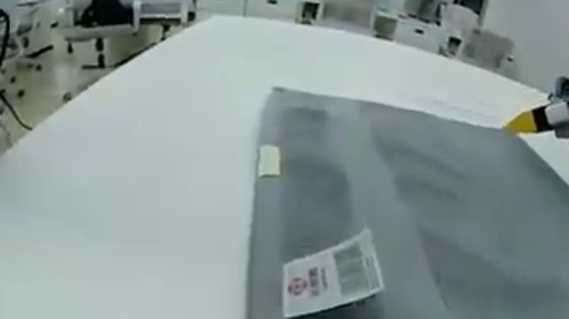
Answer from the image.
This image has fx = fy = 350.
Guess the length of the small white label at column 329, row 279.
about 4.7 cm
